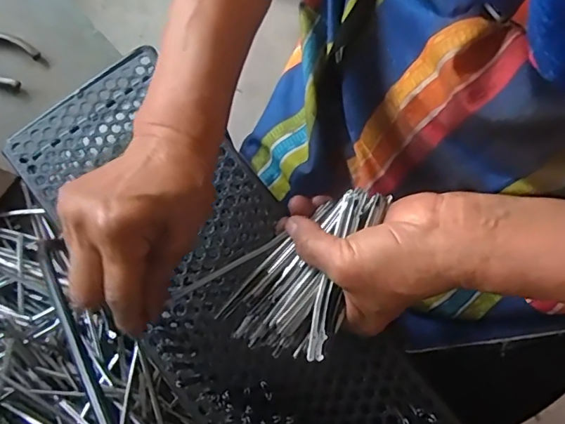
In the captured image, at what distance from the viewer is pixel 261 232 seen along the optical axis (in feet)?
1.245

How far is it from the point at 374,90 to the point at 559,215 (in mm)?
154

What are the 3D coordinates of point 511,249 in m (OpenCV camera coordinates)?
(0.122, 0.020, 0.267)

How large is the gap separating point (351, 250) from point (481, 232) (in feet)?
0.233

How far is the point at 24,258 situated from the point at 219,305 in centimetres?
20.2

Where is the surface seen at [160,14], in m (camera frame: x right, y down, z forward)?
(-0.263, -0.427, 1.078)

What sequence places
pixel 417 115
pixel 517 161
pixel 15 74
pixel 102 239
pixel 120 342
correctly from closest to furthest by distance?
pixel 102 239, pixel 517 161, pixel 417 115, pixel 120 342, pixel 15 74

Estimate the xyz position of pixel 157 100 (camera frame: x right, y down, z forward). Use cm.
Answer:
(-7.9, -7.1, 31.5)

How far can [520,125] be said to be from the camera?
27.8 cm

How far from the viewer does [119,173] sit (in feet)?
0.929

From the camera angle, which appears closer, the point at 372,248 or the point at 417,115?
the point at 372,248

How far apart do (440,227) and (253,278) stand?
0.120m

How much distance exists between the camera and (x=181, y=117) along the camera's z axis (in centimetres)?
30.3

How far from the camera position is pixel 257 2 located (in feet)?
1.059

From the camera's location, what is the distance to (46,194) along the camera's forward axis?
39.2 cm

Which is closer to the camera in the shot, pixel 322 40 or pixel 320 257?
pixel 320 257

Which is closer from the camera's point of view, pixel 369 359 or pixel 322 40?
pixel 369 359

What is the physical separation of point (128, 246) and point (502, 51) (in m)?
0.235

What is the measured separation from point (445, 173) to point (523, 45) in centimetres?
10.2

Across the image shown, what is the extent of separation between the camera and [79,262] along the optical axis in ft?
0.891

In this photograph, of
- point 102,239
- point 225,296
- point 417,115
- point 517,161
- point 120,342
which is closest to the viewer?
point 102,239

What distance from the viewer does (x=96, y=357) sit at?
1.314ft

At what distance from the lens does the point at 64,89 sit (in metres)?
0.505
